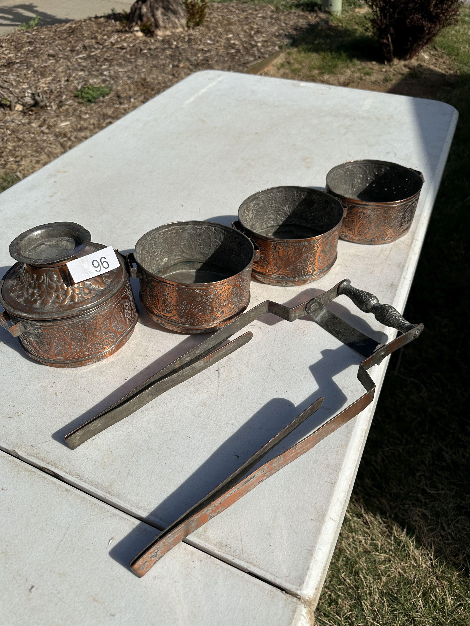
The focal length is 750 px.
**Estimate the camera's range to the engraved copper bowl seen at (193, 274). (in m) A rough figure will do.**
~1.06 meters

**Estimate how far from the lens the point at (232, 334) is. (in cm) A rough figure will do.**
~98 centimeters

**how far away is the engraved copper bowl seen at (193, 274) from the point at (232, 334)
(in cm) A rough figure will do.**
~13 centimeters

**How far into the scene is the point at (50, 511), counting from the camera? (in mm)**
~824 millimeters

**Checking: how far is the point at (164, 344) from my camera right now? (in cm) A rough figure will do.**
~99 centimeters

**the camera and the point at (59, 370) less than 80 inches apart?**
yes

